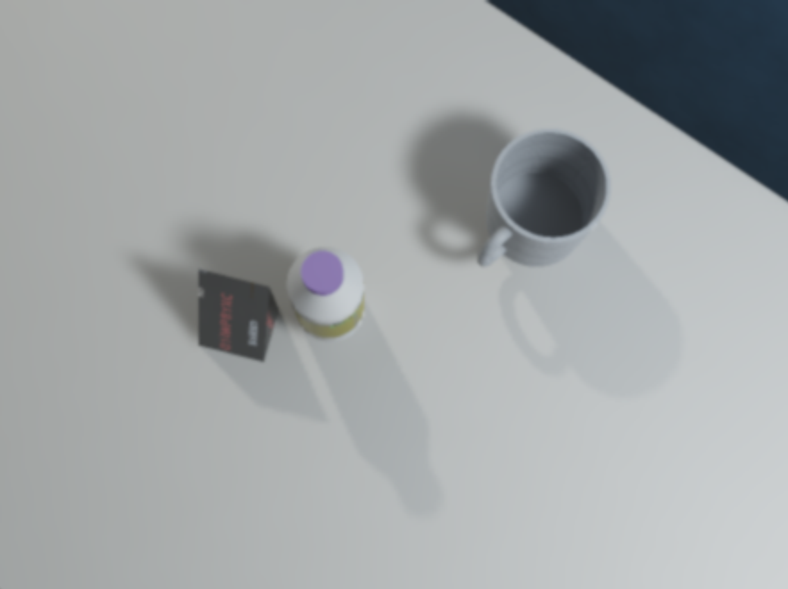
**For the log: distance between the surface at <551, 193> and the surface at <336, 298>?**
22.4 cm.

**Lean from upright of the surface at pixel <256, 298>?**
30 deg.

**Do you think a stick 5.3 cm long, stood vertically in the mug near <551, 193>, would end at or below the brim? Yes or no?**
Yes.

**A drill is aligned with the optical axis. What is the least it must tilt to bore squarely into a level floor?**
13 deg.

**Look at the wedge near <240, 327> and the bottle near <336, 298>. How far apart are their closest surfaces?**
1.3 cm.

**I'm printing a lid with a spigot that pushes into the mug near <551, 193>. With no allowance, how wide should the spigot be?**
8.3 cm.

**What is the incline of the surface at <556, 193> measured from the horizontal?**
1 deg.

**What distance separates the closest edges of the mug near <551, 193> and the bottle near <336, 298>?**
9.1 cm.

